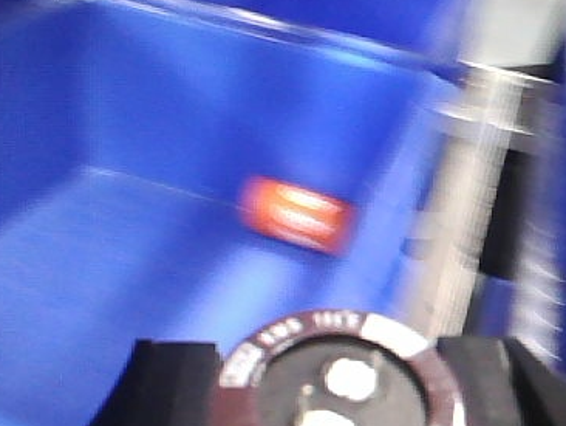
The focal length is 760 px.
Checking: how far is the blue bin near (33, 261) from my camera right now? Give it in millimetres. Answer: 583
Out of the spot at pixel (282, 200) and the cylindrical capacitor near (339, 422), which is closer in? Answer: cylindrical capacitor near (339, 422)
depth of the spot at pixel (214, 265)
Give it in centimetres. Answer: 60.3
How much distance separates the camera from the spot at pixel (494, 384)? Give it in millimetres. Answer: 95
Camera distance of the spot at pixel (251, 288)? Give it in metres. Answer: 0.585
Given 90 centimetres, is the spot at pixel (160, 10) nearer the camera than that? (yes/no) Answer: Yes
